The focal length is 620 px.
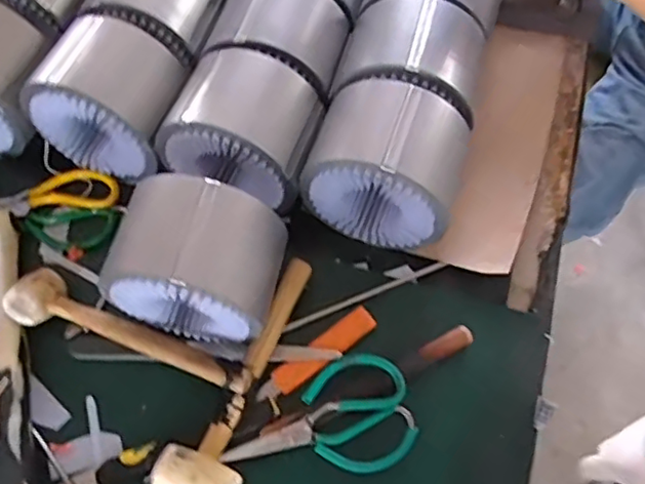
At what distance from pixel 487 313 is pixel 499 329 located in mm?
21

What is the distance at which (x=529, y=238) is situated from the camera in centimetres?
70.8

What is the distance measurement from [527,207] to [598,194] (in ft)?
1.207

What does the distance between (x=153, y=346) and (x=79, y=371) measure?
0.322 ft

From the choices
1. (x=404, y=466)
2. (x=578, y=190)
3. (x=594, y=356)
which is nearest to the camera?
(x=404, y=466)

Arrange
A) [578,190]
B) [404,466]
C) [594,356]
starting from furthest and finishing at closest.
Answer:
[594,356] → [578,190] → [404,466]

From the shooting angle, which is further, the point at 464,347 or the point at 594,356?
the point at 594,356

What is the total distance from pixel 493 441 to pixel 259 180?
35.4 cm

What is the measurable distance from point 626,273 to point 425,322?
1100 millimetres

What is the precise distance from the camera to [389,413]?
602 millimetres

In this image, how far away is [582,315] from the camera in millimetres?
1487

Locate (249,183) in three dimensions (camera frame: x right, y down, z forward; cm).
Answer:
(-7.8, -6.3, 65.7)

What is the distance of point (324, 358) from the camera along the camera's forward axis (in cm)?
62.2

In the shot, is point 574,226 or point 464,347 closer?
point 464,347

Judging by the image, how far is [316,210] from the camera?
673mm

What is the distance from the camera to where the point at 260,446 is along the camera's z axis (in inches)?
23.06

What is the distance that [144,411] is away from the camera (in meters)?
0.621

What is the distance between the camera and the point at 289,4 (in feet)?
2.175

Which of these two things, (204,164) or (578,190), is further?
(578,190)

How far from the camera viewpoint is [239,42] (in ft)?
2.109

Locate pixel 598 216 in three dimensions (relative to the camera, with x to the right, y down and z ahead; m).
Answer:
(0.466, -0.042, 1.042)

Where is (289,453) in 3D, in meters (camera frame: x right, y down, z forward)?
(-0.031, 0.203, 0.590)

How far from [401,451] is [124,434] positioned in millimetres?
275
